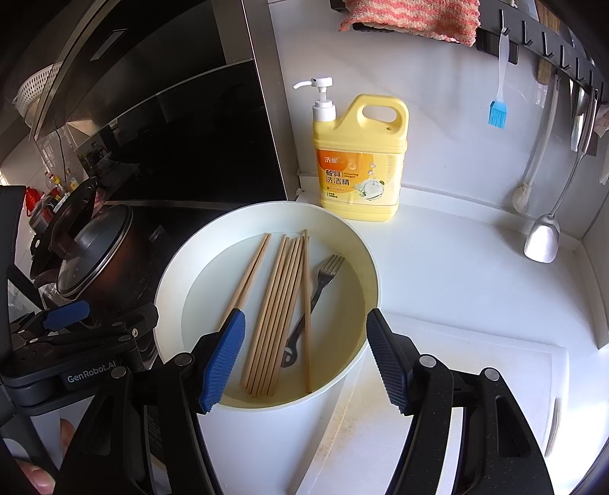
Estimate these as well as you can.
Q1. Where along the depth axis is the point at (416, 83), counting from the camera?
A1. 10.0 inches.

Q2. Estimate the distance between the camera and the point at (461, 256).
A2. 13.1 inches.

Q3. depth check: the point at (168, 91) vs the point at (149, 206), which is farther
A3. The point at (149, 206).

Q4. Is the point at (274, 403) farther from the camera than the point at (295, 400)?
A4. Yes.

